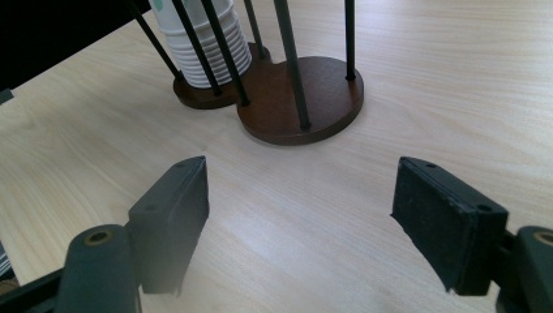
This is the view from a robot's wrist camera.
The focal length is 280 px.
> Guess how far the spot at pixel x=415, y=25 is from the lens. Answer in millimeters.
approximately 286 millimeters
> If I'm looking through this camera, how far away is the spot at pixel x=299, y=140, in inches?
approximately 8.2 inches
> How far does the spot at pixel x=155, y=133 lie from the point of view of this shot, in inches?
approximately 10.5 inches
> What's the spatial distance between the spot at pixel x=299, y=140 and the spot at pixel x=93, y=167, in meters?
approximately 0.190 meters
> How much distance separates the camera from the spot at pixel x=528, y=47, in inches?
approximately 8.9 inches
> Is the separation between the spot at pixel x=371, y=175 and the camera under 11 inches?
yes
